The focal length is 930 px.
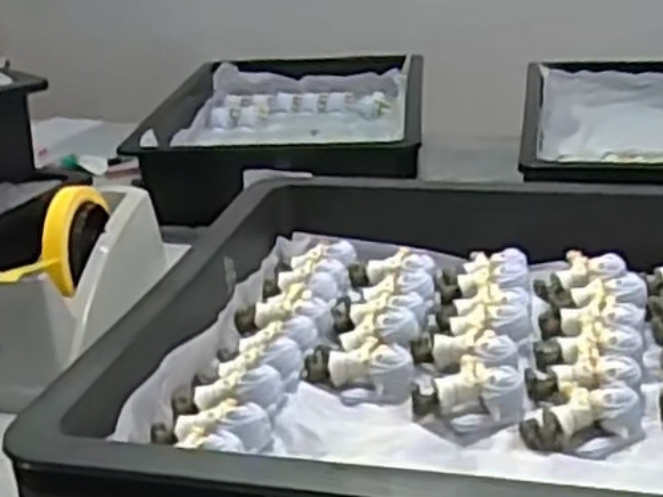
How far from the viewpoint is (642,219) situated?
719mm

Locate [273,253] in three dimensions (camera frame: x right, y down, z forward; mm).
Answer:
(-45, 4, 721)

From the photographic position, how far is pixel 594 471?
0.481 m

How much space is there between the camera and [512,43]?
2440 mm

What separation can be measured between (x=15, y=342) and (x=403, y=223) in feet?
1.005

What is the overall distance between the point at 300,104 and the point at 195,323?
2.471 feet

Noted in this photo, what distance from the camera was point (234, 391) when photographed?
20.49 inches

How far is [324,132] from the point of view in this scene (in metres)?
1.195

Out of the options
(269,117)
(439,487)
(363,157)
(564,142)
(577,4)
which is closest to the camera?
(439,487)

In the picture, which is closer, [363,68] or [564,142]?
[564,142]

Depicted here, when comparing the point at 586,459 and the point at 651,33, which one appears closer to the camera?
the point at 586,459

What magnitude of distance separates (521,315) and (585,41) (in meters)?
2.022

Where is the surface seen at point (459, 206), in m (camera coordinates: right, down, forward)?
(0.102, -0.033, 0.750)

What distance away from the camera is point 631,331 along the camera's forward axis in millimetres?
567

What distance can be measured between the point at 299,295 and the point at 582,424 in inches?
8.19

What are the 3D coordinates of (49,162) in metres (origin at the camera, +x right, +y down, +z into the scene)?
(-0.357, -0.109, 1.169)

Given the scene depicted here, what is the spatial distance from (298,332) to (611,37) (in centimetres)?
207.8

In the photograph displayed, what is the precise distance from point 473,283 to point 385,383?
0.431 feet

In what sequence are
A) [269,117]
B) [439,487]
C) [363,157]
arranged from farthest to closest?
[269,117], [363,157], [439,487]

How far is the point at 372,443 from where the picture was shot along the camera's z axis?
508mm

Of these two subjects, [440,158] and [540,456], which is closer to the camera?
[540,456]

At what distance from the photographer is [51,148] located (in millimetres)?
1221

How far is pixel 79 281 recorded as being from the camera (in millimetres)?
701
